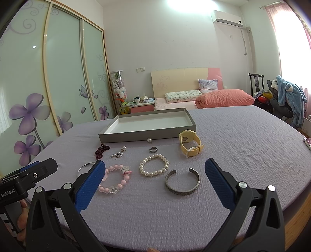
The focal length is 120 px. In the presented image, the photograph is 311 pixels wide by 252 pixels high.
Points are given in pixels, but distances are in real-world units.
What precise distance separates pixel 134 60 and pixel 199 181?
2.492 metres

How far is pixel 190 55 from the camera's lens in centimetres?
207.5

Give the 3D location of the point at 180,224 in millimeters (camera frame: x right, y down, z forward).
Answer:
(36, 145, 127)

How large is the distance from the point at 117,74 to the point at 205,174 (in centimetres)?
235.2

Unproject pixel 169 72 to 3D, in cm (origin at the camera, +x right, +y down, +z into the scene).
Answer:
(27.6, -105.0, 218.3)

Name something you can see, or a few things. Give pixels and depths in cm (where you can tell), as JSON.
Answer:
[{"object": "grey tray", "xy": [135, 136], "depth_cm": 37.2}, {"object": "silver cuff", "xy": [182, 184], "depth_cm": 20.2}, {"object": "phone", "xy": [307, 142]}]

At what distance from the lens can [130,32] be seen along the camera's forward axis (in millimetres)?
1911

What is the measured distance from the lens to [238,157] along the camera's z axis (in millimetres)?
230

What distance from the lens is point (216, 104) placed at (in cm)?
115.2

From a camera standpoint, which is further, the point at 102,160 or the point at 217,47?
the point at 217,47

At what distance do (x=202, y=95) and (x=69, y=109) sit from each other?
160.7 centimetres

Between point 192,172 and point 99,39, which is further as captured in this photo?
point 99,39

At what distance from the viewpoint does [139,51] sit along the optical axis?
208.6cm

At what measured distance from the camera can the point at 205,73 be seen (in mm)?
2135

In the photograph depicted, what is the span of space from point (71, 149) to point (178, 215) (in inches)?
17.09

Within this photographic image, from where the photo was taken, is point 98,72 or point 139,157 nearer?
point 139,157

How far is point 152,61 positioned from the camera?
216.6 cm

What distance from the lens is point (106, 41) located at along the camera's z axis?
1.978 m
